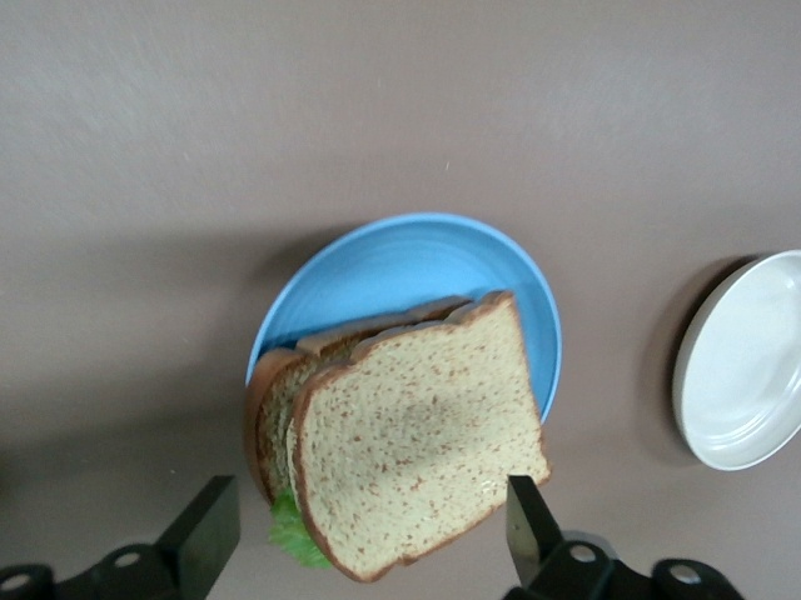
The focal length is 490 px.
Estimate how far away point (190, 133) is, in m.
0.23
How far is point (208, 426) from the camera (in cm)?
27.2
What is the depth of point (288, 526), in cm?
24.7
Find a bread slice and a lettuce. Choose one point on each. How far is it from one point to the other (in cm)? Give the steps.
Bread slice: at (409, 434), depth: about 23.5 cm
Lettuce: at (290, 536), depth: about 24.8 cm
Gap across the image: about 8.3 cm
Depth gap = 24.8 - 23.5 = 1.3 cm
Total distance = sqrt(gap across the image^2 + depth gap^2) = sqrt(8.3^2 + 1.3^2) = 8.4 cm
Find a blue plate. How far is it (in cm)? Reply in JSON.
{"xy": [396, 263], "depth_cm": 28.2}
